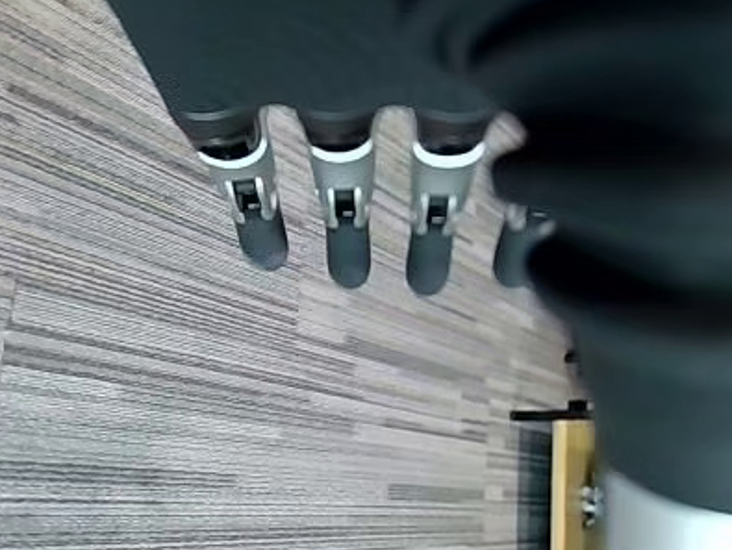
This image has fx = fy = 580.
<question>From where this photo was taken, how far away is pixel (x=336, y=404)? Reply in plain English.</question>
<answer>The z-distance from the camera to pixel (x=336, y=404) is 84.2 cm.</answer>
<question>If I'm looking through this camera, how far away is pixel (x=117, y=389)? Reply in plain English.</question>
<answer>Pixel (x=117, y=389) has a depth from the camera of 63.6 cm.</answer>
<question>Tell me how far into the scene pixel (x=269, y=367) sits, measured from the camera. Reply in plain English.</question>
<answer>The camera is separated from pixel (x=269, y=367) by 77.5 cm.</answer>
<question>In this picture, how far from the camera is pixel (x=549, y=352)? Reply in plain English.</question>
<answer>The depth at pixel (x=549, y=352) is 132.2 cm.</answer>
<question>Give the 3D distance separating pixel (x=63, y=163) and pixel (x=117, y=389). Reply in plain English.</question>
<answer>Measured in 3D, the distance from pixel (x=63, y=163) to pixel (x=117, y=389) is 23.5 cm.</answer>
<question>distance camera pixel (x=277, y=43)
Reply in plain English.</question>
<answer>The distance between the lens and pixel (x=277, y=43) is 7.9 cm.</answer>
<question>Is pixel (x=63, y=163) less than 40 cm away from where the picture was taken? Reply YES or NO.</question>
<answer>NO.</answer>
